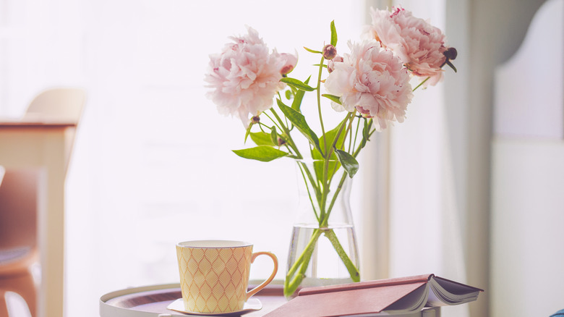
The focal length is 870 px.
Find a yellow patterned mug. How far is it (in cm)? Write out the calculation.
Location: (217, 274)
Edges: (180, 279), (277, 268)
Size in pixels = √((277 − 180)² + (279 − 268)²) = 98 px
Actual size ≈ 11.9 cm
Depth = focal length × actual size ÷ size in pixels = 870 × 11.9 ÷ 98 = 105.6 cm
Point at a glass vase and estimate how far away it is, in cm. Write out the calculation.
Location: (322, 230)
Edges: (319, 285), (326, 162)
Size in pixels = √((326 − 319)² + (285 − 162)²) = 123 px
Actual size ≈ 15.8 cm
Depth = focal length × actual size ÷ size in pixels = 870 × 15.8 ÷ 123 = 111.8 cm
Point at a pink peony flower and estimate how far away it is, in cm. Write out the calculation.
Location: (246, 76)
Edges: (218, 111), (267, 47)
Size in pixels = √((267 − 218)² + (111 − 47)²) = 81 px
Actual size ≈ 9.8 cm
Depth = focal length × actual size ÷ size in pixels = 870 × 9.8 ÷ 81 = 105.3 cm
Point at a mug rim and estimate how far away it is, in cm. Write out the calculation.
Location: (213, 244)
Edges: (176, 244), (251, 244)
Size in pixels = 251 − 176 = 75 px
Actual size ≈ 9.7 cm
Depth = focal length × actual size ÷ size in pixels = 870 × 9.7 ÷ 75 = 112.5 cm
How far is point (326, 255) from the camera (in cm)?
110.6
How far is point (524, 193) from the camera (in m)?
1.63
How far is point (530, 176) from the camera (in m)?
1.60
